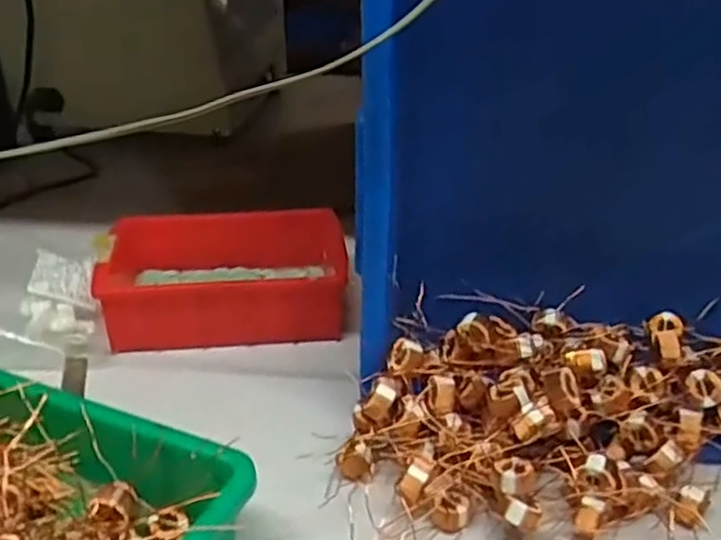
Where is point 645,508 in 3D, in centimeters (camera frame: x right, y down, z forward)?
(16.8, 14.1, 42.7)

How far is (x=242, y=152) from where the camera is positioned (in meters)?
0.89

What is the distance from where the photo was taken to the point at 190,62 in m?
0.90

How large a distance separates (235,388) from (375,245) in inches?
8.91

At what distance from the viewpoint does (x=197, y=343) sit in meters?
0.57

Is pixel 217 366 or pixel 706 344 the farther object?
pixel 217 366

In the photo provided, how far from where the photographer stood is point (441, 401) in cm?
45.7

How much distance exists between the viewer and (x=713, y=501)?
42.7 centimetres

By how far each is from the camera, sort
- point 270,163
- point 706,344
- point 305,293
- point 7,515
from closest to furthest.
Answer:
point 7,515 < point 706,344 < point 305,293 < point 270,163

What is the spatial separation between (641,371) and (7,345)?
0.45m

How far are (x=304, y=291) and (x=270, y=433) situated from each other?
133 mm

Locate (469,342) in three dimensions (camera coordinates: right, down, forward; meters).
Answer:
(0.070, 0.046, 0.463)

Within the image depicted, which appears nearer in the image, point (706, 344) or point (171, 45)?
point (706, 344)

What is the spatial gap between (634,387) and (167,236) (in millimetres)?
394

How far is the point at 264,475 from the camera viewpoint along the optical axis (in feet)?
1.99

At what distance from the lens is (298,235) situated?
2.117ft

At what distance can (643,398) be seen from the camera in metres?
0.46

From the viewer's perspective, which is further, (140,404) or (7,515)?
(140,404)

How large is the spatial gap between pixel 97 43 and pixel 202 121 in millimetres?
155

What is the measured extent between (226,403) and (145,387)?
6.6 cm

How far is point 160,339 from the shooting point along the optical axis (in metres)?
0.57

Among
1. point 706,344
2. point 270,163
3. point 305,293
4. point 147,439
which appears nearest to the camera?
point 147,439

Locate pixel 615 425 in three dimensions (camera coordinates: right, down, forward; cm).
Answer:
(15.8, 9.6, 44.6)
